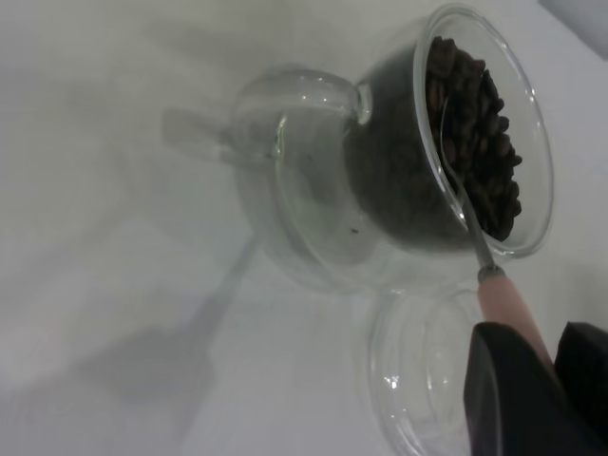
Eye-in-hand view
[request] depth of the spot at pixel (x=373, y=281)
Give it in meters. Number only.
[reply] 0.262
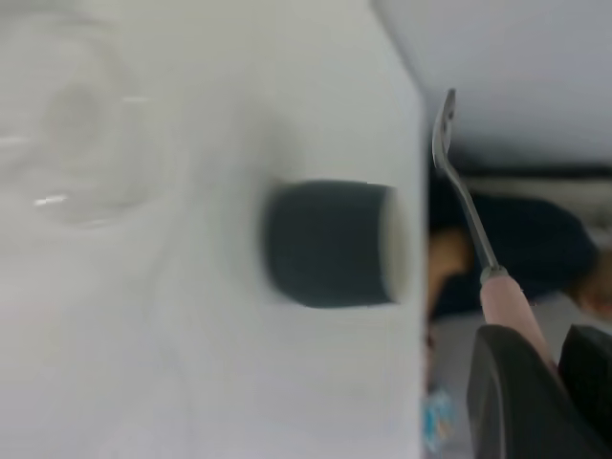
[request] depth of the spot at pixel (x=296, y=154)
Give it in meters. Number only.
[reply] 0.457
